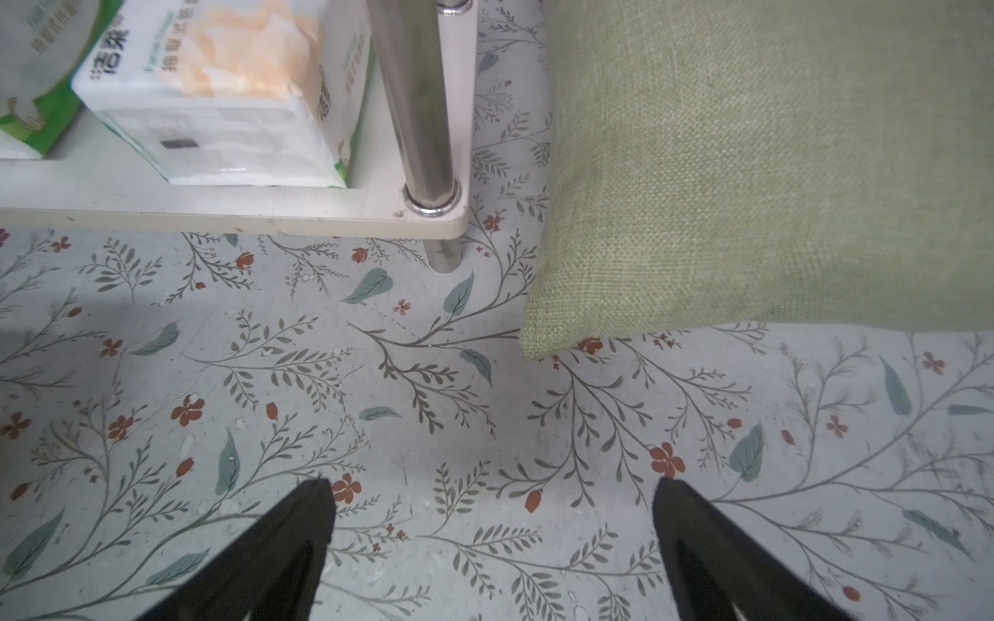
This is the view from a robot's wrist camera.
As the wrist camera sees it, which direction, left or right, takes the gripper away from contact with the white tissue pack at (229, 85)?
right
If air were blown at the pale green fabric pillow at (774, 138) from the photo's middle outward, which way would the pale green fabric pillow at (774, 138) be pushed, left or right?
right
